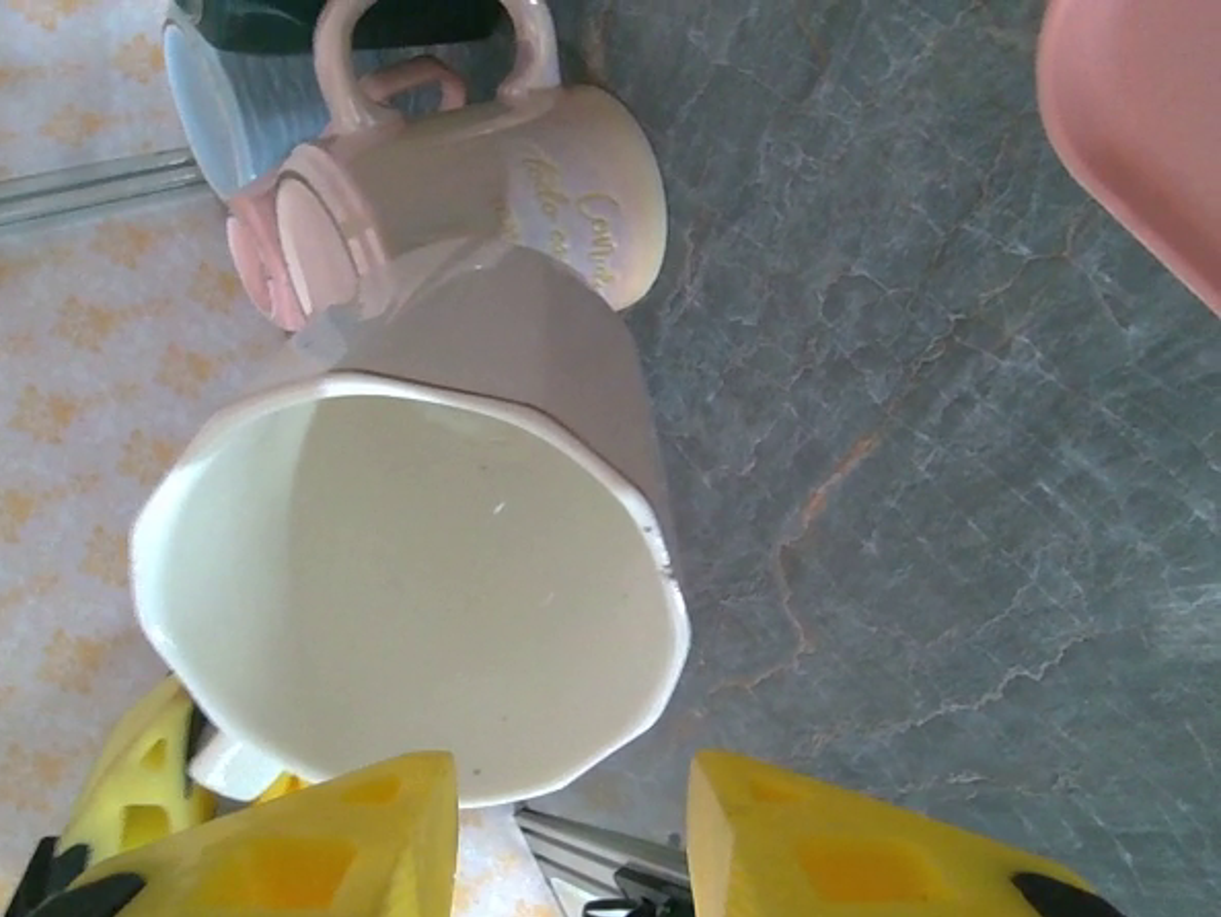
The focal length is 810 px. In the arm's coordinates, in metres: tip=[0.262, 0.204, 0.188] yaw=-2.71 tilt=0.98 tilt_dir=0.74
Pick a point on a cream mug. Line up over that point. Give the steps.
Cream mug: pixel (547, 165)
Going straight down, the gripper lands: right of the image
Offset right in the image ≈ -0.184 m
Offset up in the image ≈ -0.002 m
Image right, in the arm's axes = (cos(yaw), sin(yaw)) = (cos(-2.71), sin(-2.71)) = (-0.908, -0.418)
Image up, in the arm's axes = (-sin(yaw), cos(yaw)) = (0.418, -0.908)
Move = offset right × image right + offset up × image up = -0.184 × (-0.908, -0.418) + (-0.002) × (0.418, -0.908) = (0.166, 0.079) m
Target = tip + move = (0.262, 0.204) + (0.166, 0.079) = (0.428, 0.283) m
Distance to move = √(0.166² + 0.079²) = 0.184 m
Lined up already (within 0.02 m)? 0.184 ≥ 0.02, so no
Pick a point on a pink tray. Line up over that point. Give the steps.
Pink tray: pixel (1127, 66)
Going straight down, the gripper lands: right of the image
Offset right in the image ≈ -0.041 m
Offset up in the image ≈ 0.047 m
Image right, in the arm's axes = (cos(yaw), sin(yaw)) = (cos(-2.71), sin(-2.71)) = (-0.908, -0.418)
Image up, in the arm's axes = (-sin(yaw), cos(yaw)) = (0.418, -0.908)
Move = offset right × image right + offset up × image up = -0.041 × (-0.908, -0.418) + 0.047 × (0.418, -0.908) = (0.057, -0.026) m
Target = tip + move = (0.262, 0.204) + (0.057, -0.026) = (0.319, 0.178) m
Distance to move = √(0.057² + (-0.026)²) = 0.063 m
Lined up already (within 0.02 m)? 0.063 ≥ 0.02, so no
